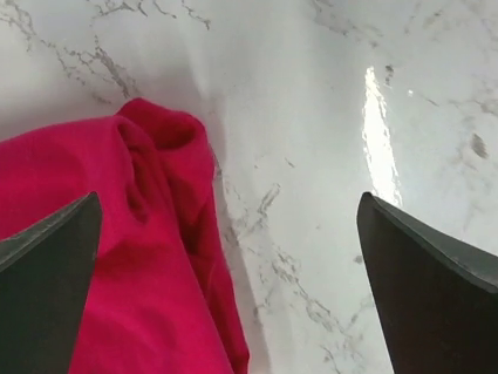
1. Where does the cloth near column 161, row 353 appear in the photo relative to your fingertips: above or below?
Below.
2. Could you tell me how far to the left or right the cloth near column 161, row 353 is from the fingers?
3.3 cm left.
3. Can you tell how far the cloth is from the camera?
21.8 cm.
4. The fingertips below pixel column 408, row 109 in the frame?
Yes.
